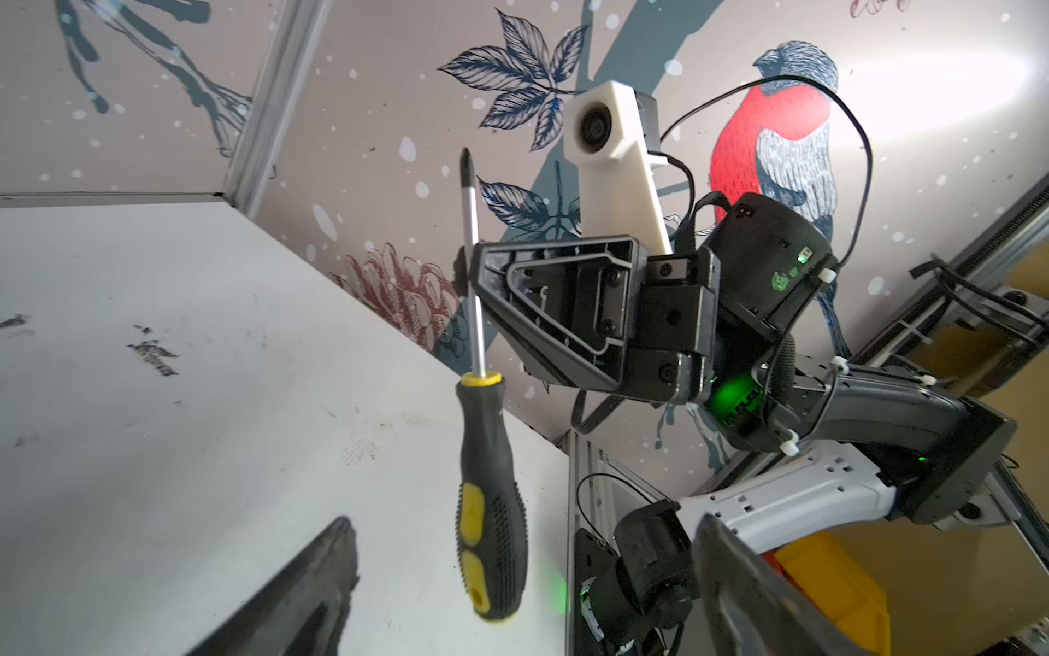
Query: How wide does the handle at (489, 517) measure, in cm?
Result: 2.1 cm
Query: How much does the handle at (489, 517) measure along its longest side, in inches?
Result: 3.1 in
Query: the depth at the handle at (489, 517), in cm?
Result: 12.4 cm
